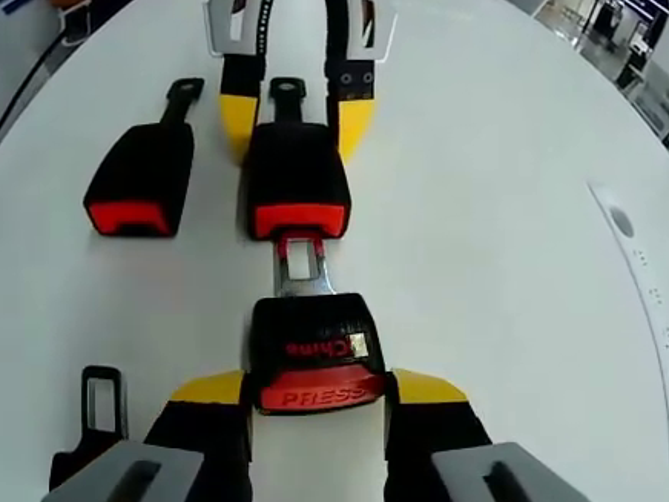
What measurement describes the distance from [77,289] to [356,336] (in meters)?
0.143

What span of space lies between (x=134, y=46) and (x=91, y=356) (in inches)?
14.22

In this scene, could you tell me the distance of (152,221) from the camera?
0.145 m

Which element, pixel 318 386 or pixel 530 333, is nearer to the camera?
pixel 318 386

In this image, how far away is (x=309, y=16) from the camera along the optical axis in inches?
14.31

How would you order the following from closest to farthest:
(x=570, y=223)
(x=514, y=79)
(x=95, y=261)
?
(x=95, y=261), (x=570, y=223), (x=514, y=79)

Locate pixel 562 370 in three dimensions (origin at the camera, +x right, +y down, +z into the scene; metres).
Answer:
(0.143, 0.075, 0.156)

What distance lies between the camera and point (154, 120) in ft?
0.683

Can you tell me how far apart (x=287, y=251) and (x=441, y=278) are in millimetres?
86

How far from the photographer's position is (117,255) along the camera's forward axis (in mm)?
147

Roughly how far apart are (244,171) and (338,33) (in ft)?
0.329

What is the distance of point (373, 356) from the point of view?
0.397ft

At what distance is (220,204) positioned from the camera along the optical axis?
6.93 inches

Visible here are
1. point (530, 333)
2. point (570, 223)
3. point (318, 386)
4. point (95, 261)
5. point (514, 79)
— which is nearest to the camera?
point (318, 386)

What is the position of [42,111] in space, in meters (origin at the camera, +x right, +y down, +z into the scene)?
(-0.286, -0.137, 0.202)

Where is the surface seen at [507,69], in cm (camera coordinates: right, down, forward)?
(24.6, -24.6, 35.8)

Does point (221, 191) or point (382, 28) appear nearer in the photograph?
point (382, 28)

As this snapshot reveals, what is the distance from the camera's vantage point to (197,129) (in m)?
0.207

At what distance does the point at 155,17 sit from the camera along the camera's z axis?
339 millimetres

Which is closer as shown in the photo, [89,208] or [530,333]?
[89,208]

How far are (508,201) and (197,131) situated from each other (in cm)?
23.4

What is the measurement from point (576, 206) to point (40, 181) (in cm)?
44.0

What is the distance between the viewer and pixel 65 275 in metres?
0.133
